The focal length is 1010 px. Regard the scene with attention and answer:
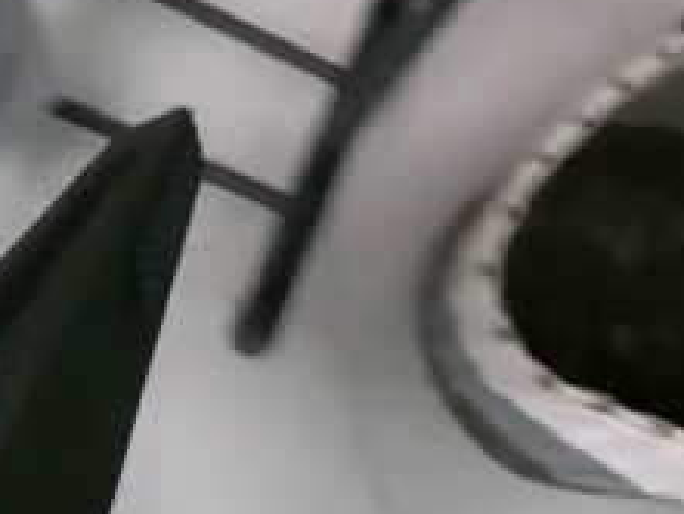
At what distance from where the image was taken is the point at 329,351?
94.5 cm

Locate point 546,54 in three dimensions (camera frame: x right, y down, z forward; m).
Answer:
(0.224, -0.224, 1.073)

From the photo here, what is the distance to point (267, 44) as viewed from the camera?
0.985 metres

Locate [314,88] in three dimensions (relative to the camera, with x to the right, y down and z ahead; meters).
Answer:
(-0.026, -0.166, 0.984)

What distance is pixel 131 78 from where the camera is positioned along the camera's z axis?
37.39 inches

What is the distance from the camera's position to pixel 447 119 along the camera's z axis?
1025 millimetres

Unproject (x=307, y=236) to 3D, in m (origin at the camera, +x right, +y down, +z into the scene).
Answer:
(-0.029, -0.020, 0.930)

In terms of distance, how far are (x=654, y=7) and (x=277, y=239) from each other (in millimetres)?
541

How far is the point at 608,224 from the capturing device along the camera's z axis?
99.2 centimetres

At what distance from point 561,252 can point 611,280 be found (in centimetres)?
6.2

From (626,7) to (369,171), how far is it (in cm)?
38.4

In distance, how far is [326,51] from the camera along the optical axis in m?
1.000

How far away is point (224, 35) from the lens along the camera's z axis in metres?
0.979

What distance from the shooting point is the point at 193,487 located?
2.932ft

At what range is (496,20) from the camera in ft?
3.496
